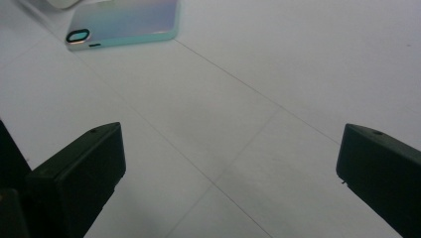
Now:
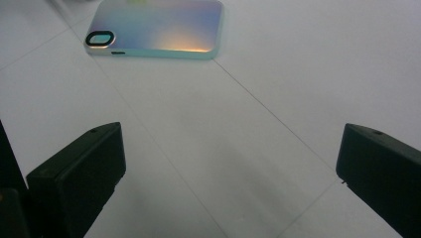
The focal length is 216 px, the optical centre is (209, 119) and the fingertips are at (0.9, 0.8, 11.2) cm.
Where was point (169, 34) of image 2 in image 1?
[136, 23]
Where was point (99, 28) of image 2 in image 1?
[77, 27]
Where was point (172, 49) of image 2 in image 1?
[138, 34]
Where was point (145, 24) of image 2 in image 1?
[115, 19]
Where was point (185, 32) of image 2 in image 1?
[148, 20]
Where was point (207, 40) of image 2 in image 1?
[166, 23]
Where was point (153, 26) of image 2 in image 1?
[121, 20]
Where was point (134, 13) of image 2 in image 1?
[105, 13]
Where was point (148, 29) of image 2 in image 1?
[118, 22]
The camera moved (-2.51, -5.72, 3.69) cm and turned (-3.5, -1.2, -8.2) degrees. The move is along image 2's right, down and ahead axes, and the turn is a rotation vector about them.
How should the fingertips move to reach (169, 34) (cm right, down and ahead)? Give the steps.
Same point in image 1: (136, 23)
Lens distortion: small
Corrected for the turn = (136, 23) rotated by (3.5, 1.2, 8.2) degrees = (155, -2)
Disparity in y = -2 − 34 = -36 px
Pixels from centre = -2 − 119 = -121 px
Depth = (focal length × move down − pixels from centre × move ahead) / disparity = (216 × (-5.72) − (-121) × 3.69) / (-36) = (-1235.52 − (-446.49)) / (-36) = -789.03 / (-36) = 21.9 cm
Right of the camera = (x − centre x) × depth / focal length = (169 − 209) × 21.9 / 216 = -4.1 cm
Down from the camera = (y − centre y) × depth / focal length = (34 − 119) × 21.9 / 216 = -8.6 cm
Offset = (right, down, depth) − fingertips = (-4.1, -8.6, 21.9) − (0.9, 0.8, 11.2) = (-5.0, -9.4, 10.7) cm
Between the fingers? no
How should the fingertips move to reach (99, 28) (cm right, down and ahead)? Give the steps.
Same point in image 1: (77, 27)
Lens distortion: small
Corrected for the turn = (77, 27) rotated by (3.5, 1.2, 8.2) degrees = (95, -6)
Disparity in y = -6 − 28 = -34 px
Pixels from centre = -6 − 119 = -125 px
Depth = (focal length × move down − pixels from centre × move ahead) / disparity = (216 × (-5.72) − (-125) × 3.69) / (-34) = (-1235.52 − (-461.25)) / (-34) = -774.27 / (-34) = 22.8 cm
Right of the camera ≈ -11.6 cm
Down from the camera ≈ -9.8 cm
Offset = (right, down, depth) − fingertips = (-11.6, -9.8, 22.8) − (0.9, 0.8, 11.2) = (-12.5, -10.6, 11.6) cm
Between the fingers? no
